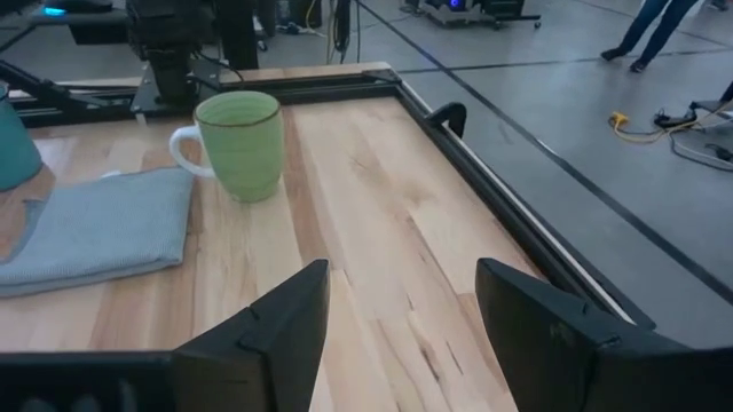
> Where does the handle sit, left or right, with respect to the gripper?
Left.
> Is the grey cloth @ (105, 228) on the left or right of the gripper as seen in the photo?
Left.
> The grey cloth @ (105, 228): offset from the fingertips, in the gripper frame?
Left 10.6 in, then down 3.6 in, then forward 9.3 in.
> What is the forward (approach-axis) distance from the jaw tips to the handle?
11.7 in.
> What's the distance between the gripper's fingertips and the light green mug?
11.8 in.
